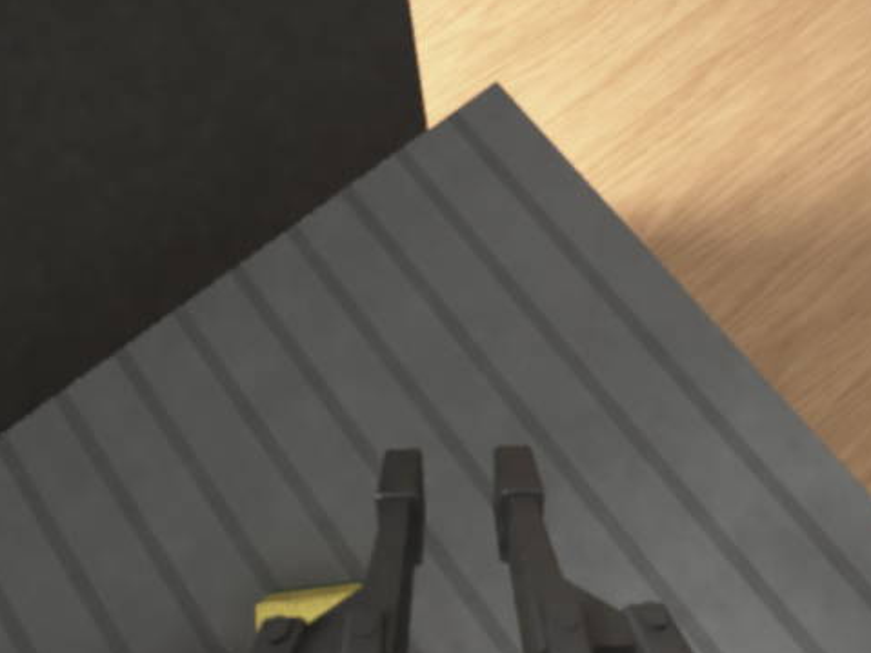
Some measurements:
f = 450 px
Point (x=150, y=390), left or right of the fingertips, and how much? Left: 22.9 cm
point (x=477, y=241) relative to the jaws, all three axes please Right: 2.1 cm, up: 3.3 cm, forward: 25.0 cm
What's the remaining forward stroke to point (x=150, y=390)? 20.1 cm
